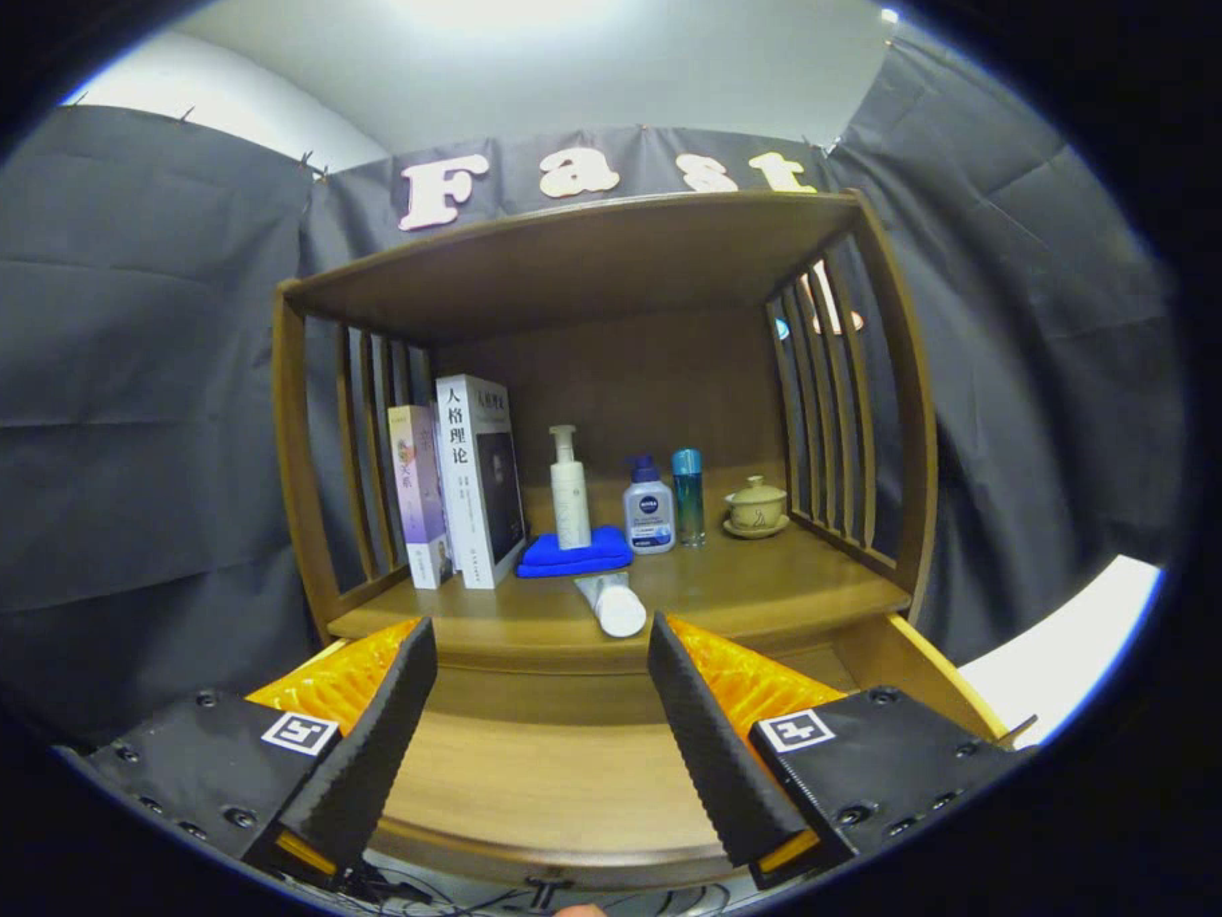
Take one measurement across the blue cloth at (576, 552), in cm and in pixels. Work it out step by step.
True span ≈ 12.4 cm
Edges: (521, 560), (627, 545)
Span in pixels = √((627 − 521)² + (560 − 545)²) = 107 px
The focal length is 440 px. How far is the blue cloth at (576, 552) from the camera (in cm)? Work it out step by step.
Distance from the camera = focal length × true span ÷ span in pixels = 440 × 12.4 ÷ 107 = 51.0 cm
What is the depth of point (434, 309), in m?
0.490
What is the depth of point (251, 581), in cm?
71.0
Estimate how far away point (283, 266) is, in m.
0.880
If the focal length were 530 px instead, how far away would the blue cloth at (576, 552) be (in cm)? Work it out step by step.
Distance from the camera = focal length × true span ÷ span in pixels = 530 × 12.4 ÷ 107 = 61.4 cm
